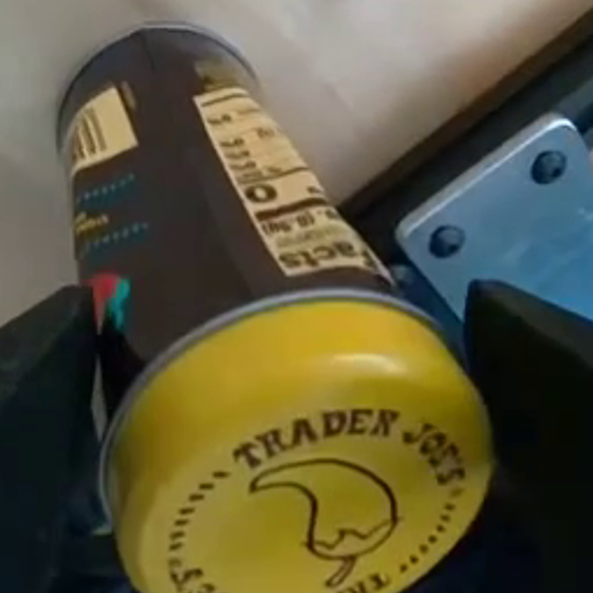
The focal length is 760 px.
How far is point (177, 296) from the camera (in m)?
0.09
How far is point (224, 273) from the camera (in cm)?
9.4
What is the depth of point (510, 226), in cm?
19.3
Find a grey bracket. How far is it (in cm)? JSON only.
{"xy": [522, 226], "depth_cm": 19.4}
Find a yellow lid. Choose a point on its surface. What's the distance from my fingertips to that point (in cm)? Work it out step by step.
Where the fingertips would meet: pixel (269, 325), depth ≈ 10.9 cm
Yellow lid: pixel (301, 463), depth ≈ 8.4 cm
Ahead = object depth - fingertip depth = 8.4 - 10.9 = -2.5 cm
Right of the fingertips ≈ 0.1 cm
Down from the fingertips ≈ 1.1 cm
Total distance = √(ahead² + right² + down²) = √((-2.5)² + 0.1² + 1.1²) = 2.7 cm
